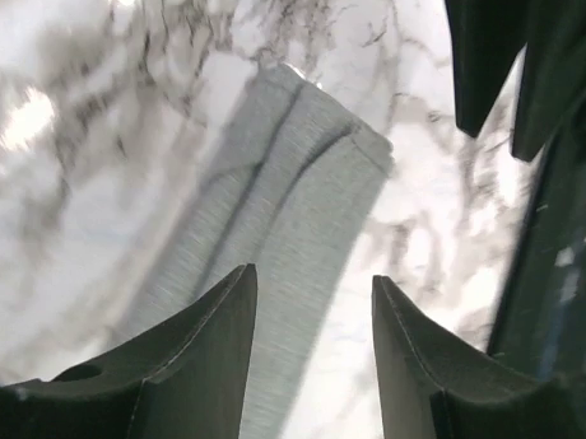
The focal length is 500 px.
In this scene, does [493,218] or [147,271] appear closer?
[147,271]

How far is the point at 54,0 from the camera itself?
229 mm

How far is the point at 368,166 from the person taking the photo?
1.041ft

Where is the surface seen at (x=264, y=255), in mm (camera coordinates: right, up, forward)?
(-15, -19, 273)

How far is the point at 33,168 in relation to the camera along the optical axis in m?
0.220

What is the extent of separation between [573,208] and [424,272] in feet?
0.681

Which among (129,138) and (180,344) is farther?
(129,138)

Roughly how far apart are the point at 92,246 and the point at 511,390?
0.669 feet

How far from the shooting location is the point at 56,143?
8.88 inches

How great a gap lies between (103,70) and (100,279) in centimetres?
9.6

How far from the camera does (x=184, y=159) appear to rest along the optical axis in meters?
0.255

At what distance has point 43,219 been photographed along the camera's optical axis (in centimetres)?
22.1

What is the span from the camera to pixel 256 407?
0.265 m

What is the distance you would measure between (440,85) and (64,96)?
0.250 meters

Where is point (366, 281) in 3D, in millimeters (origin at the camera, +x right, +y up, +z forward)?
(46, -39, 309)

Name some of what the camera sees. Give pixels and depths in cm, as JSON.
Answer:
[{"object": "folded cloth", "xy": [294, 195], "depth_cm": 28.7}]

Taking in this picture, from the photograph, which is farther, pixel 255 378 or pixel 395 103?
pixel 395 103

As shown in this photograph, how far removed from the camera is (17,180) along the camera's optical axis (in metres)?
0.216
